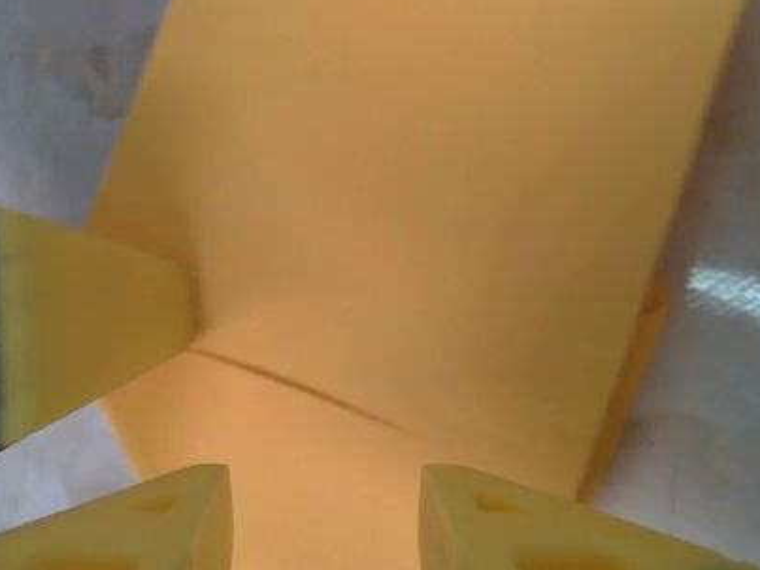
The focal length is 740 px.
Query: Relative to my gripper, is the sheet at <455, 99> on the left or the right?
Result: right
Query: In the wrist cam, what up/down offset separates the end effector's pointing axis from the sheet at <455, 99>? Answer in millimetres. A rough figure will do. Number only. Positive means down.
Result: -36
